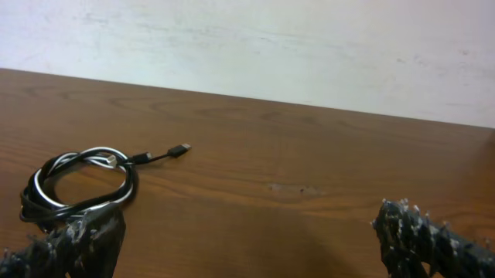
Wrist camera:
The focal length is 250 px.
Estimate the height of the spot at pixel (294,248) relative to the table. approximately 0.0 centimetres
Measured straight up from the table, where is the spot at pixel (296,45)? approximately 13.2 centimetres
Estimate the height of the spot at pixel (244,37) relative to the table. approximately 13.6 centimetres
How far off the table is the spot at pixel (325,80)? approximately 6.4 centimetres
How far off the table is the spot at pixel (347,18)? approximately 19.4 centimetres
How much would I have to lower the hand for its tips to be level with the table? approximately 16.4 centimetres
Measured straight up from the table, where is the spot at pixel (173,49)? approximately 9.5 centimetres
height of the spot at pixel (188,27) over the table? approximately 14.3 centimetres
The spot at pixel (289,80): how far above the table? approximately 5.4 centimetres
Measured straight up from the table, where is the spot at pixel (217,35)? approximately 13.4 centimetres
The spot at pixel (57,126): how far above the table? approximately 0.0 centimetres
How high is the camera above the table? approximately 24.4 centimetres
